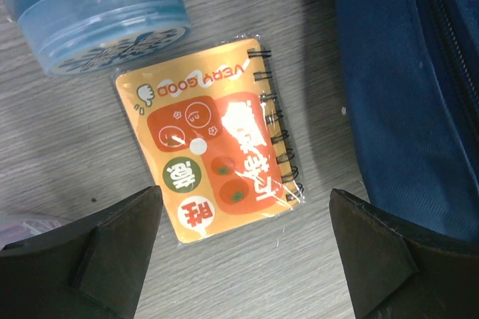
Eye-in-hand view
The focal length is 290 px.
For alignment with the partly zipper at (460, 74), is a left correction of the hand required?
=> No.
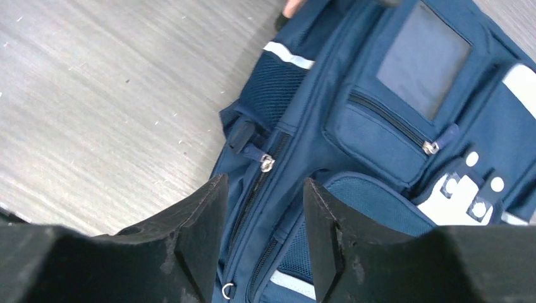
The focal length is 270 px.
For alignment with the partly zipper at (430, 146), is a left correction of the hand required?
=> No.
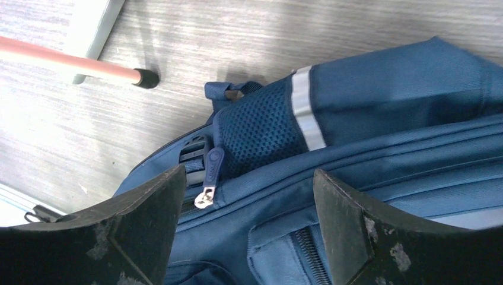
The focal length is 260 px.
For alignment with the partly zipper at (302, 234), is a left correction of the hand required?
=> No.
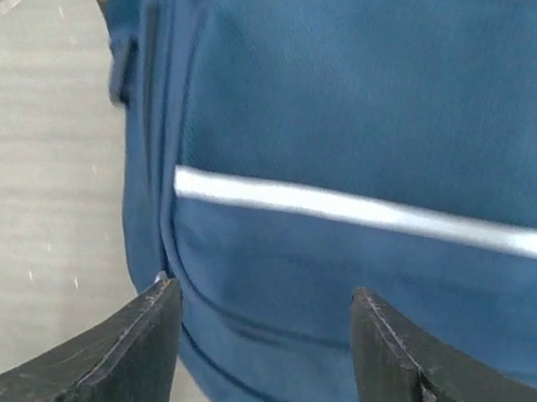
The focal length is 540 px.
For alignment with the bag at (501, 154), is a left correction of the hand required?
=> No.
